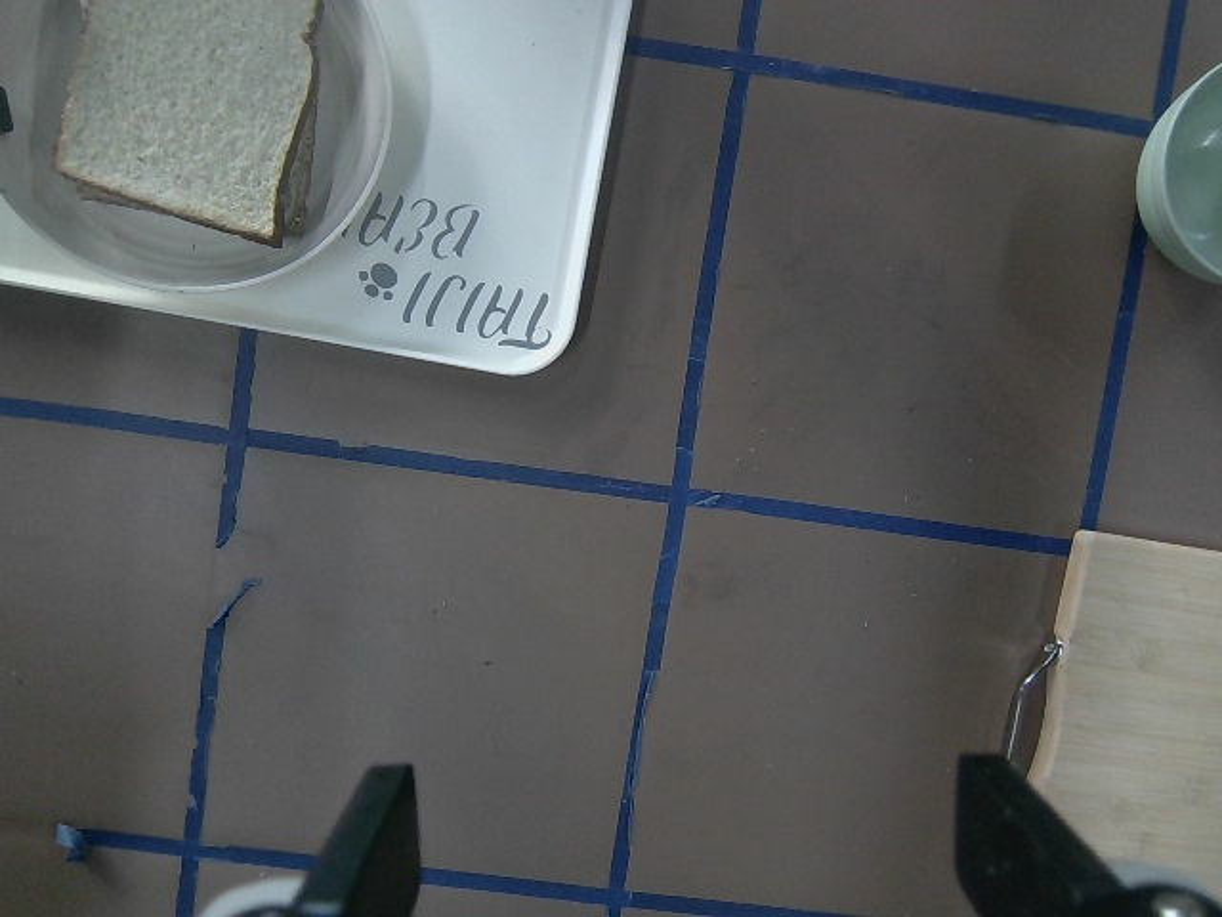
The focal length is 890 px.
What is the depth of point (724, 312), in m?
0.488
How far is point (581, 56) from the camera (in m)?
0.472
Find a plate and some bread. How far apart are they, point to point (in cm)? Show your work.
Plate: at (149, 249), depth ≈ 47.5 cm
Bread: at (188, 113), depth ≈ 43.4 cm
Offset across the image ≈ 7.0 cm
Depth offset = 47.5 - 43.4 = 4.1 cm
Straight-line distance = √(offset across the image² + depth offset²) = √(7.0² + 4.1²) = 8.1 cm
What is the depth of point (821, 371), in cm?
49.3
